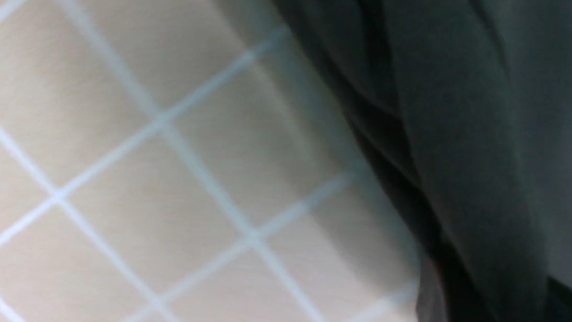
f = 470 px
Operator: Depth of point column 7, row 82 from the viewer? Reply in plain English.
Robot: Close to 13.9cm.
Operator: Work out how far point column 347, row 258 is from the camera's viewpoint. Reply in plain English.
Robot: 15.8cm.
Operator: Tell me the distance from the camera to point column 90, row 212. Reply in plain English.
Robot: The camera is 15.2cm from point column 90, row 212.
